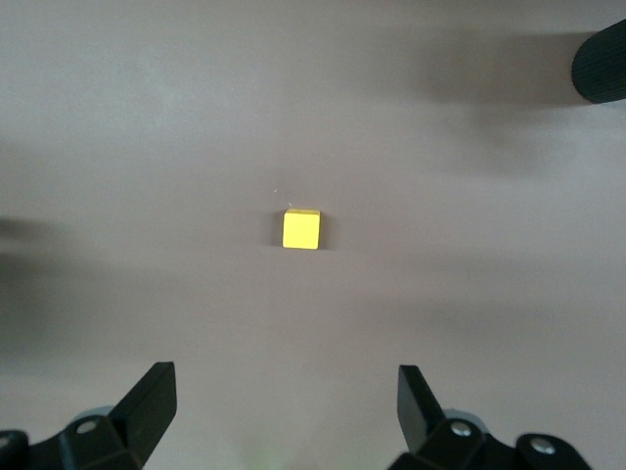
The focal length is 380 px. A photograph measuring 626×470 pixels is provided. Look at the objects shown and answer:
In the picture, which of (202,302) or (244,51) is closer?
(244,51)

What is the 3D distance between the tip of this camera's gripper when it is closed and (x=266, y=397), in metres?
0.533

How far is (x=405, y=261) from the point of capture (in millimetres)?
591

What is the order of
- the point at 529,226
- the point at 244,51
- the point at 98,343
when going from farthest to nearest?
1. the point at 98,343
2. the point at 529,226
3. the point at 244,51

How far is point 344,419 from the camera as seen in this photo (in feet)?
2.137

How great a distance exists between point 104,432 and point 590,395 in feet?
2.516

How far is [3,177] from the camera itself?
1.898 ft

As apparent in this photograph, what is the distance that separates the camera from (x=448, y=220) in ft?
1.889

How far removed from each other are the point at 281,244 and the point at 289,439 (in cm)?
35.2

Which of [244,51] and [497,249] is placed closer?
[244,51]

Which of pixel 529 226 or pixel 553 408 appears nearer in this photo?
pixel 529 226

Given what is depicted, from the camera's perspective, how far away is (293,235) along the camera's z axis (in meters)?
0.534

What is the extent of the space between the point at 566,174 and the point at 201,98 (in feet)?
1.802

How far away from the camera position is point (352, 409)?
0.647m

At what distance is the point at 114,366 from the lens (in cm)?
64.2

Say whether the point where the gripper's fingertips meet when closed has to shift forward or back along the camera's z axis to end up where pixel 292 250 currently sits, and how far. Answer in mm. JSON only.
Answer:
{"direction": "forward", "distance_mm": 428}

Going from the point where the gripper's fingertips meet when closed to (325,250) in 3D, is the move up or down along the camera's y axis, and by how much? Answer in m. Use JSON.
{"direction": "up", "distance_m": 0.039}

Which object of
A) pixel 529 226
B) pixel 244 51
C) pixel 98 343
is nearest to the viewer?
pixel 244 51

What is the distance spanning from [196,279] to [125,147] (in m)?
0.227

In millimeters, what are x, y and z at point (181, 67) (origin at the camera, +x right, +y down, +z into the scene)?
(-192, -243, 539)

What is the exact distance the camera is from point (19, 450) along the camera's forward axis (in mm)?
96

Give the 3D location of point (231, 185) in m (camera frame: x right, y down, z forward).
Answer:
(-0.127, -0.077, 0.573)

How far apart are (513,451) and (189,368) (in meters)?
0.623

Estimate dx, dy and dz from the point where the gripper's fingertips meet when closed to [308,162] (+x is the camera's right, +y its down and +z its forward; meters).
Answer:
(0.001, -0.170, 0.399)

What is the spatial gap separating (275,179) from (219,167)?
0.085m

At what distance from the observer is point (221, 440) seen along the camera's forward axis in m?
0.667

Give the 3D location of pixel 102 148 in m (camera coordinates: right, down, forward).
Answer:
(-0.321, -0.133, 0.566)
